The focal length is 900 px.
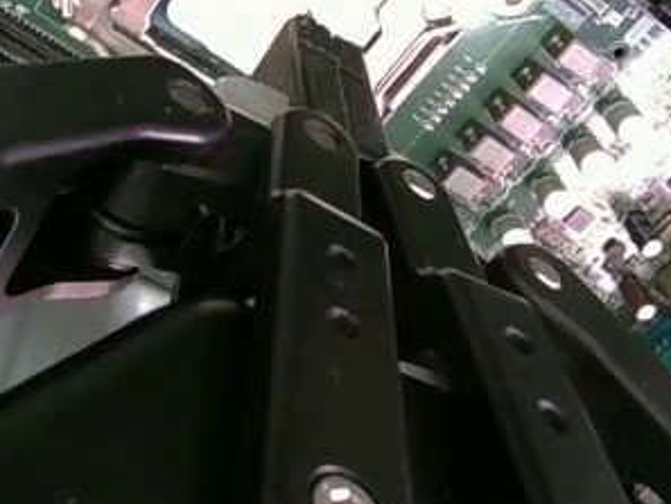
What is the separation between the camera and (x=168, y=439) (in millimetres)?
74

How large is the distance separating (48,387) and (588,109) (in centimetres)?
18.6

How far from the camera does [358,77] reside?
0.150 meters

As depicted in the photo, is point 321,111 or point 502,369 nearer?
point 502,369

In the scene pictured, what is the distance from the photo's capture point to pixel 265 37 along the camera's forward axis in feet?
0.660

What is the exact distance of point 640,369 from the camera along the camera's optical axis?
116 millimetres

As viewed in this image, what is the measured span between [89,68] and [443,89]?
0.431 ft

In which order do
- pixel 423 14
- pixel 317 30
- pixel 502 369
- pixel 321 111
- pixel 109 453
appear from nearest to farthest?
pixel 109 453 < pixel 502 369 < pixel 321 111 < pixel 317 30 < pixel 423 14

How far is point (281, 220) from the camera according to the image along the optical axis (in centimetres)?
9.7

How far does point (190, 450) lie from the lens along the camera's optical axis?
7.4cm

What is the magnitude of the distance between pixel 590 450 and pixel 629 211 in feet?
0.568

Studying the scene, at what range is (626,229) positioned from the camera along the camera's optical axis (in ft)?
0.821

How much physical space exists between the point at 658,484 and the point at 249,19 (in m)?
0.133

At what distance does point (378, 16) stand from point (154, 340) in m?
0.138

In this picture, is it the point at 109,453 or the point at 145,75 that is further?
the point at 145,75

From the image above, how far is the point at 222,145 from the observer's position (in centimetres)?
11.5

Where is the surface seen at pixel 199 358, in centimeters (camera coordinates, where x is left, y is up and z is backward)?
(1.3, -1.0, -8.3)

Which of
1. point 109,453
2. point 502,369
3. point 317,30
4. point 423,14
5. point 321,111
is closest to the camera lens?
point 109,453

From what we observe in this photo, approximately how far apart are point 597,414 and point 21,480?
0.071 meters

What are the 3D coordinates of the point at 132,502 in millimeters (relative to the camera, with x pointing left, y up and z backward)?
(15, -18, -67)

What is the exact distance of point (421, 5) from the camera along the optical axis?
0.203 m

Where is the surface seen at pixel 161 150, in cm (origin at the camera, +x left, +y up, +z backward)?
(2.1, 1.2, -10.5)

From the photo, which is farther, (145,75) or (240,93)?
(240,93)
